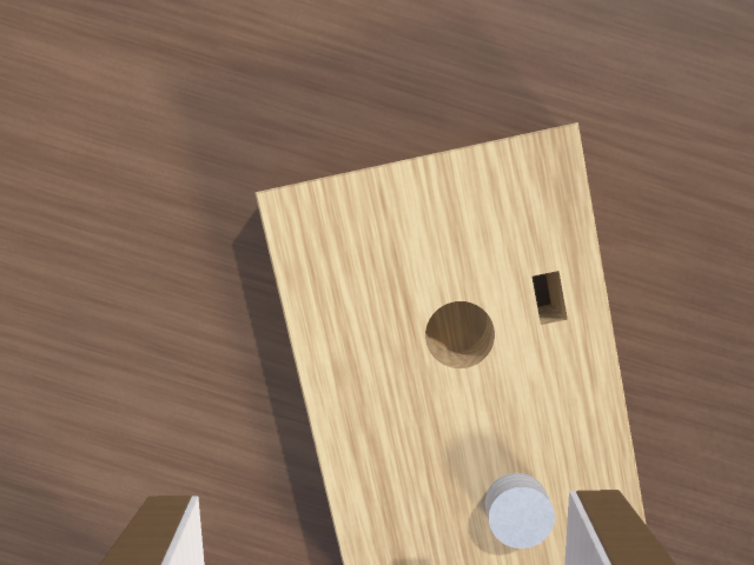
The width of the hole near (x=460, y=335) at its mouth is 0.7 inches.
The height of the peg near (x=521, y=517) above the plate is 0.3 inches.
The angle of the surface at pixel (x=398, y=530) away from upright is 90 degrees.
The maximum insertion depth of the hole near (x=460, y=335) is 0.7 inches.
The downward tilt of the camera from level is 81 degrees.
